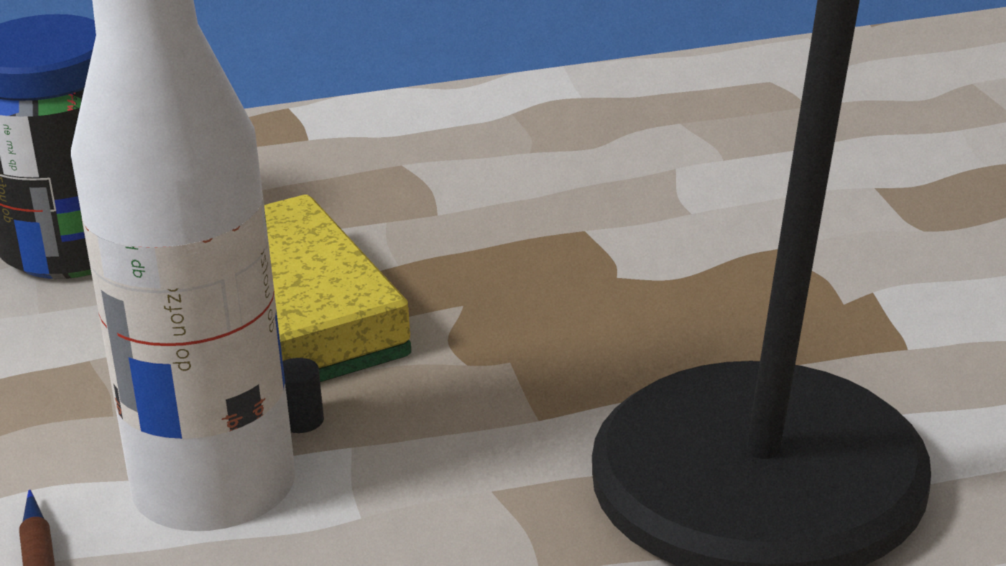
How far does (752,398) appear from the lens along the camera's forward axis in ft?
2.17

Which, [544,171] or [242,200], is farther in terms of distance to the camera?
[544,171]

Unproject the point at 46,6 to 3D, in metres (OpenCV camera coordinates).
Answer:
(-0.732, -0.444, 2.890)

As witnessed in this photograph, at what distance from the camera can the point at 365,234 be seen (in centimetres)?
81.8

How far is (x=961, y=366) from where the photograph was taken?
70.8 cm

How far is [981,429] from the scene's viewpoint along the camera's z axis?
26.41 inches

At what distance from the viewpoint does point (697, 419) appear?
0.65 metres

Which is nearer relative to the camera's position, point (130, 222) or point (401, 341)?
point (130, 222)

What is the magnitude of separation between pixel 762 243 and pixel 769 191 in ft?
0.16

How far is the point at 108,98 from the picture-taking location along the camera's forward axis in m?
0.56

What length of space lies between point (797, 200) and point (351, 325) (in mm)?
219

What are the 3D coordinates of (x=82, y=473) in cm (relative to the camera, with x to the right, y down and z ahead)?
(-15.6, 7.1, 66.8)

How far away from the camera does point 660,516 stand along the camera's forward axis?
60.5 cm

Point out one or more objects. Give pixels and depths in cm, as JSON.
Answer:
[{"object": "cap", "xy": [303, 394], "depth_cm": 67.7}]

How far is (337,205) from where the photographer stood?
2.767ft

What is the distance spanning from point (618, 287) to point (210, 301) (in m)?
0.23

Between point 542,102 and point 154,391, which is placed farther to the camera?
point 542,102

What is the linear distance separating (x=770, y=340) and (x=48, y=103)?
1.085 ft
